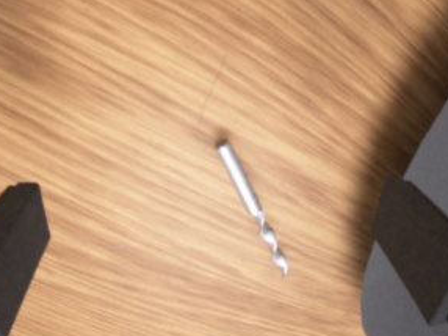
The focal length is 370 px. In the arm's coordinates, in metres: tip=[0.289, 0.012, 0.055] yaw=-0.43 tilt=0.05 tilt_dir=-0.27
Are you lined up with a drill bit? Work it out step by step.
Drill bit: at (249, 200)
Where the gripper would land: (201, 148)
Error right in the picture ≈ 0.019 m
Error up in the picture ≈ -0.020 m
Picture right, in the arm's axes = (cos(yaw), sin(yaw)) = (cos(-0.43), sin(-0.43)) = (0.909, -0.417)
Picture up, in the arm's axes = (-sin(yaw), cos(yaw)) = (0.417, 0.909)
Move = error right · picture right + error up · picture up = 0.019 · (0.909, -0.417) + (-0.020) · (0.417, 0.909) = (0.009, -0.026) m
Target = tip + move = (0.289, 0.012) + (0.009, -0.026) = (0.298, -0.014) m
Distance to move = √(0.009² + (-0.026)²) = 0.028 m
Lined up (within 0.02 m)? 0.028 ≥ 0.02, so no
